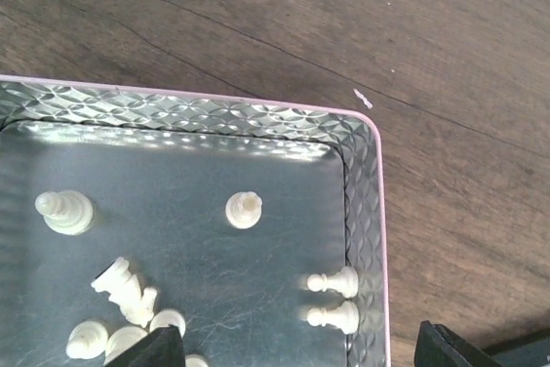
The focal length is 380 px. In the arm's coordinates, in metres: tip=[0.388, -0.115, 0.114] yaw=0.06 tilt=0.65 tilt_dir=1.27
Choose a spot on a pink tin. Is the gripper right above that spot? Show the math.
Pink tin: pixel (365, 246)
Going straight down, the gripper lands at: (250, 311)
Gap right in the image ~ 0.052 m
Gap up in the image ~ 0.031 m
Image right, in the arm's axes = (cos(yaw), sin(yaw)) = (cos(0.06), sin(0.06)) = (0.998, 0.060)
Image up, in the arm's axes = (-sin(yaw), cos(yaw)) = (-0.060, 0.998)
Move = gap right * image right + gap up * image up = 0.052 * (0.998, 0.060) + 0.031 * (-0.060, 0.998) = (0.050, 0.034) m
Goal = tip + move = (0.388, -0.115) + (0.050, 0.034) = (0.438, -0.081) m
Length of the move = sqrt(0.050**2 + 0.034**2) = 0.060 m
Lined up (within 0.02 m)? 0.060 >= 0.02, so no
